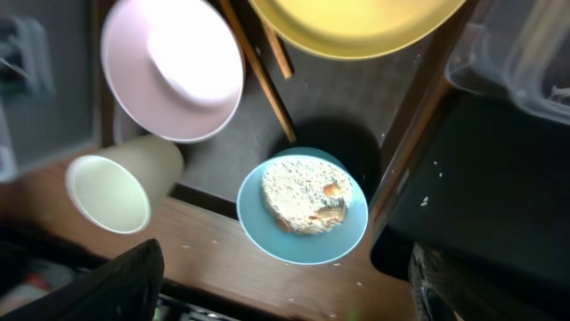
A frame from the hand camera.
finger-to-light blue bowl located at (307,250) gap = 21 centimeters
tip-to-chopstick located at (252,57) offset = left: 3 centimeters; up: 5 centimeters; forward: 20 centimeters
